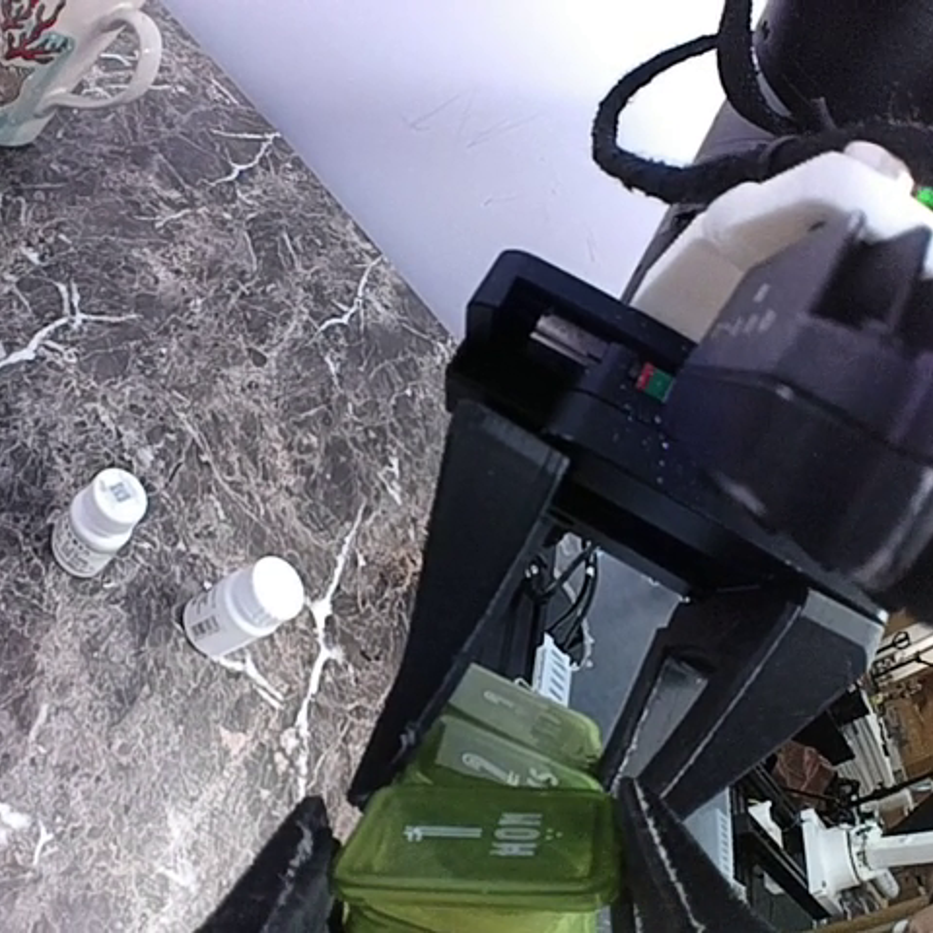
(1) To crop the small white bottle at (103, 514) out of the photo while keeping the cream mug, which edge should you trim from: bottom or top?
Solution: Bottom.
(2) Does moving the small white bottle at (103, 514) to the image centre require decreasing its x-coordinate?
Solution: No.
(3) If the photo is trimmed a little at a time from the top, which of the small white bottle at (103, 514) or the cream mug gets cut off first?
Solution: The cream mug.
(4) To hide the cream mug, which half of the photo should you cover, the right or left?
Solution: Left.
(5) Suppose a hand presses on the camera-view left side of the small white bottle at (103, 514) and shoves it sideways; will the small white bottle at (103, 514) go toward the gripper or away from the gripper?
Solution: Toward the gripper.
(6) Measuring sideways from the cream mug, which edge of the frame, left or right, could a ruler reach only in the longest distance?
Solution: Right.
